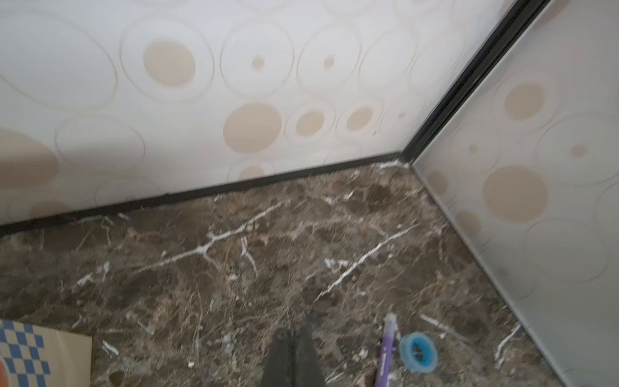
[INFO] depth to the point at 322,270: 420 mm
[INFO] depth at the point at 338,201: 510 mm
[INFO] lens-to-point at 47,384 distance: 185 mm
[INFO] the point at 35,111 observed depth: 267 mm
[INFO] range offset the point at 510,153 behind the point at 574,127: 81 mm
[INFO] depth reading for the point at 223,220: 423 mm
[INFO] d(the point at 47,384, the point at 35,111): 275 mm
